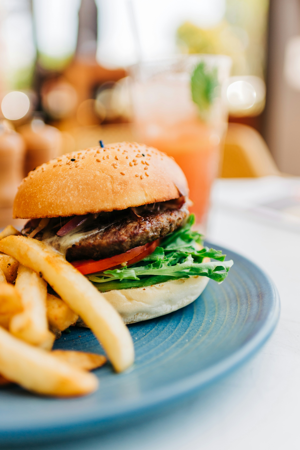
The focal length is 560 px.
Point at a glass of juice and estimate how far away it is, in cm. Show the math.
Pixel: (184, 117)
Edges: (170, 57), (204, 229)
Size in the image = √((204 − 170)² + (229 − 57)²) = 175 px
Real size ≈ 16.1 cm
Distance from the camera = focal length × real size ÷ size in the image = 560 × 16.1 ÷ 175 = 51.5 cm
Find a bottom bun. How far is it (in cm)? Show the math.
Pixel: (155, 298)
Edges: (115, 307), (205, 286)
Size in the image = √((205 − 115)² + (307 − 286)²) = 92 px
Real size ≈ 5.5 cm
Distance from the camera = focal length × real size ÷ size in the image = 560 × 5.5 ÷ 92 = 33.5 cm
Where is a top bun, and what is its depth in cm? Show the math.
Pixel: (99, 181)
Edges: (15, 196), (180, 169)
Size in the image = √((180 − 15)² + (196 − 169)²) = 167 px
Real size ≈ 10.1 cm
Distance from the camera = focal length × real size ÷ size in the image = 560 × 10.1 ÷ 167 = 33.9 cm
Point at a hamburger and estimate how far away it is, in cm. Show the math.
Pixel: (122, 226)
Edges: (41, 164), (203, 289)
Size in the image = √((203 − 41)² + (289 − 164)²) = 205 px
Real size ≈ 12.2 cm
Distance from the camera = focal length × real size ÷ size in the image = 560 × 12.2 ÷ 205 = 33.3 cm
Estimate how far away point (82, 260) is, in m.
0.332
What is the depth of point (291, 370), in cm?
27.8
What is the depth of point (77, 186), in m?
0.328
